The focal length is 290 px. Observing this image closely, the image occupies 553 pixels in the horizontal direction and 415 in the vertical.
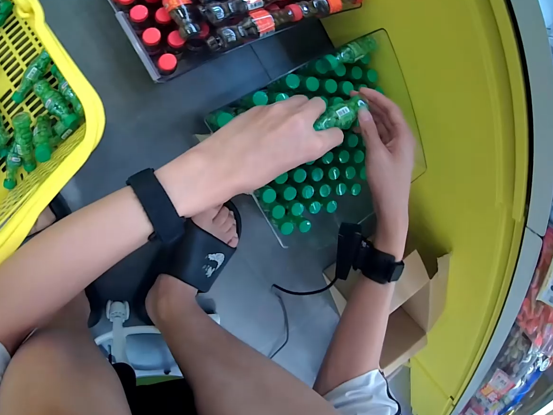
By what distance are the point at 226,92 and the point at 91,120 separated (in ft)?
1.054

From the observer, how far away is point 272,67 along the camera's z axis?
461mm

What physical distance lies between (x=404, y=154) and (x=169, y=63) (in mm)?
290

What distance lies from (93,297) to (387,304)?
1.607 ft

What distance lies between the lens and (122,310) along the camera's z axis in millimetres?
450

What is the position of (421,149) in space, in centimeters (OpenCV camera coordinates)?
(24.5, -10.0, 44.1)

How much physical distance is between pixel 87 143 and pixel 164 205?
7.8 centimetres

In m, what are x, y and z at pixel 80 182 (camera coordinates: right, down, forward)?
(-0.316, -0.049, 0.399)

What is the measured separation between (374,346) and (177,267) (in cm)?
31.3

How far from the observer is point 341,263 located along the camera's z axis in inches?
14.67

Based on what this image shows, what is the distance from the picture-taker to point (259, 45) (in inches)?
17.37

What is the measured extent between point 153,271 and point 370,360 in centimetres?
38.1

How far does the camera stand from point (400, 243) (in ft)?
1.067

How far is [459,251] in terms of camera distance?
51.3cm

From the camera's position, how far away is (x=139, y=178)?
0.222 m

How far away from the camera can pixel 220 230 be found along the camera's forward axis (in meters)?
0.479

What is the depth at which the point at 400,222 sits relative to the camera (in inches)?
12.67

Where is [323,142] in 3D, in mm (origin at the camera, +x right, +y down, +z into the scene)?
(44, -59, 262)
